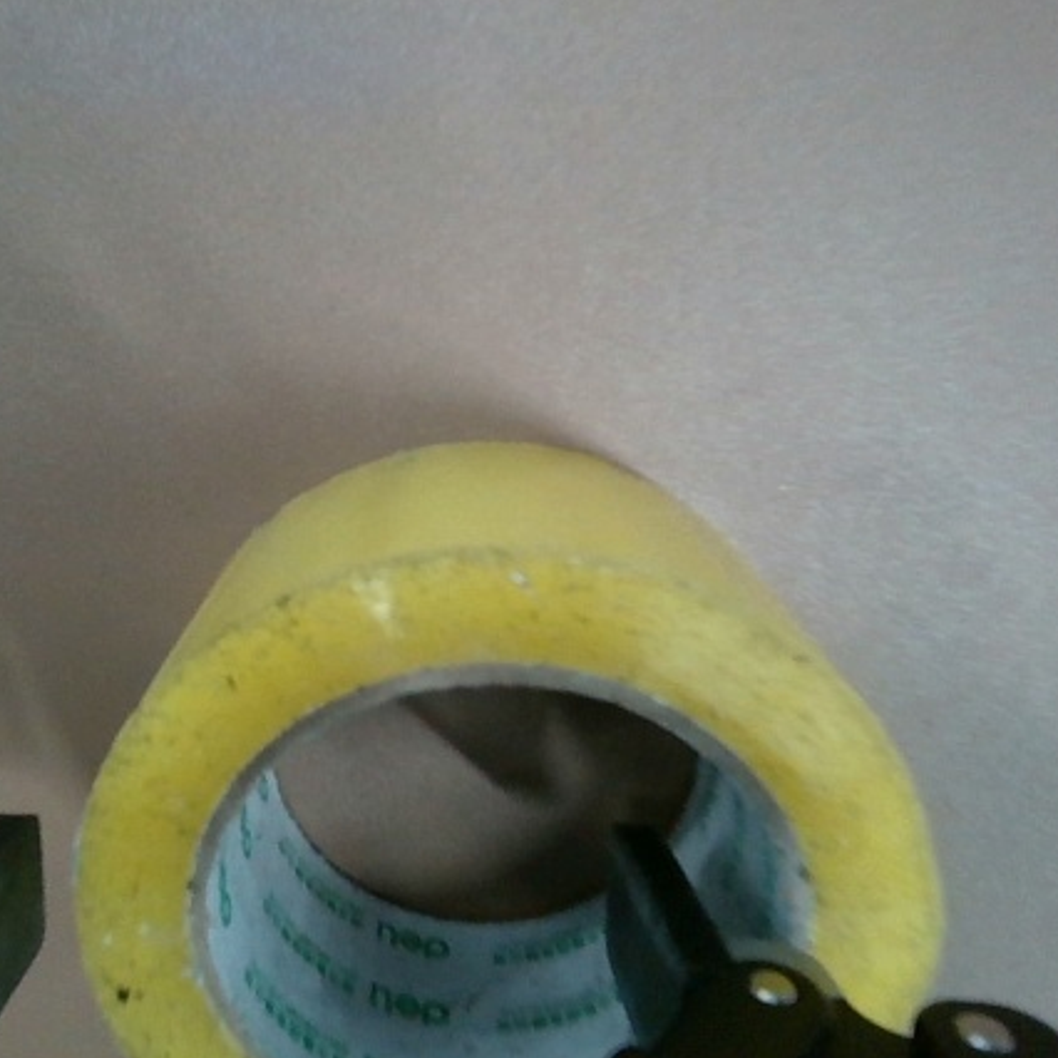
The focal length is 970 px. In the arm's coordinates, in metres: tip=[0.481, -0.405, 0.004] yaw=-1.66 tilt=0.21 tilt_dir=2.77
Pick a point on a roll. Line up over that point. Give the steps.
Roll: at (455, 565)
Where the gripper would land: (327, 876)
Gap right in the image ~ 0.021 m
Gap up in the image ~ 0.071 m
Image right, in the arm's axes = (cos(yaw), sin(yaw)) = (cos(-1.66), sin(-1.66)) = (-0.089, -0.996)
Image up, in the arm's axes = (-sin(yaw), cos(yaw)) = (0.996, -0.089)
Move = gap right * image right + gap up * image up = 0.021 * (-0.089, -0.996) + 0.071 * (0.996, -0.089) = (0.069, -0.027) m
Target = tip + move = (0.481, -0.405) + (0.069, -0.027) = (0.550, -0.432) m
Distance to move = sqrt(0.069**2 + (-0.027)**2) = 0.074 m
Lined up before moving (within 0.02 m)? 0.074 >= 0.02, so no
